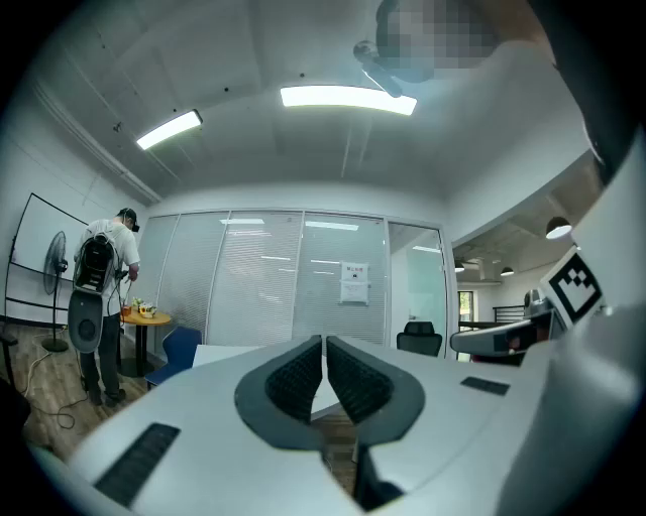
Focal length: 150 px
1. The point at (385, 243) to the point at (352, 294), how far in metres?
0.83
2. Please tell me the depth of the point at (426, 180) as seen from the camera. Give it in metres.
2.27
3. Find out if the point at (433, 163) is farther than 1 metre from the camera
True or false?
true
4. Please identify which of the point at (252, 161) and the point at (397, 140) is nearest the camera.
point at (397, 140)
5. Determine the distance from the point at (252, 161) to the point at (433, 163). Give it in metres.
3.53
